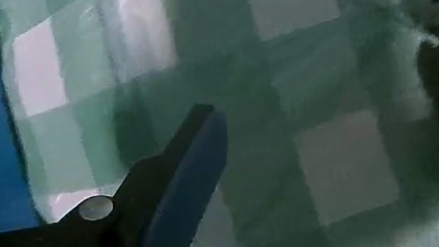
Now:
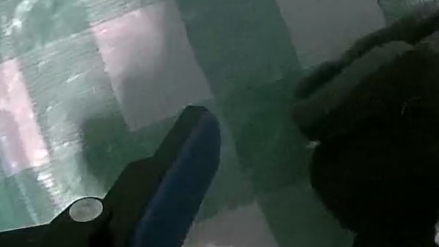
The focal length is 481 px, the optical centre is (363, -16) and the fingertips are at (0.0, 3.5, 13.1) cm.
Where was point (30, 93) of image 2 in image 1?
[164, 1]
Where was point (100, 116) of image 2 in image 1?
[233, 25]
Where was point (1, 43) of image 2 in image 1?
out of view
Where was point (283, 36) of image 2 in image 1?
out of view
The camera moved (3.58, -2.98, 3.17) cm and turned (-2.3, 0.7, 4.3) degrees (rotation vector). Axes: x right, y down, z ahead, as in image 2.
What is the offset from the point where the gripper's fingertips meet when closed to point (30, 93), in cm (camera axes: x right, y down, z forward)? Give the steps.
In image 1: (164, 1)
Lens distortion: too large to triangulate
Depth by eye ≈ 12.3 cm
Right of the camera ≈ -10.5 cm
Down from the camera ≈ 3.5 cm
Offset = (right, down, depth) − fingertips = (-10.5, 3.5, 12.3) − (0.0, 3.5, 13.1) = (-10.5, 0.0, -0.8) cm
Would closing now pinch that exact spot? no
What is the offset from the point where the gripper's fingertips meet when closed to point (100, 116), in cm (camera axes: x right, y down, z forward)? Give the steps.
In image 1: (233, 25)
Lens distortion: too large to triangulate
Depth by eye ≈ 12.8 cm
Right of the camera ≈ -8.1 cm
Down from the camera ≈ 4.1 cm
Offset = (right, down, depth) − fingertips = (-8.1, 4.1, 12.8) − (0.0, 3.5, 13.1) = (-8.1, 0.6, -0.3) cm
Would closing now pinch that exact spot? no
